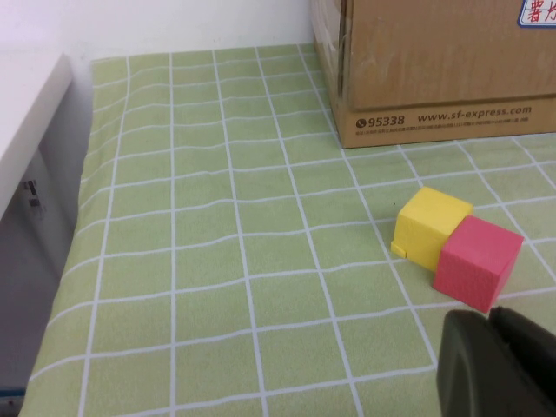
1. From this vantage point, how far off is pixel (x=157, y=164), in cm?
44.2 cm
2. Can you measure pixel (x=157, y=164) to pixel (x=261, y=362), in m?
0.214 m
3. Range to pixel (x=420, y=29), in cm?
37.4 cm
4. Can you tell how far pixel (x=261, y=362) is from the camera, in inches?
11.6 in
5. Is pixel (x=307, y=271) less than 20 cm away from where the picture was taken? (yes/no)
no
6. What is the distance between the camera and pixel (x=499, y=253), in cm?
30.2 cm
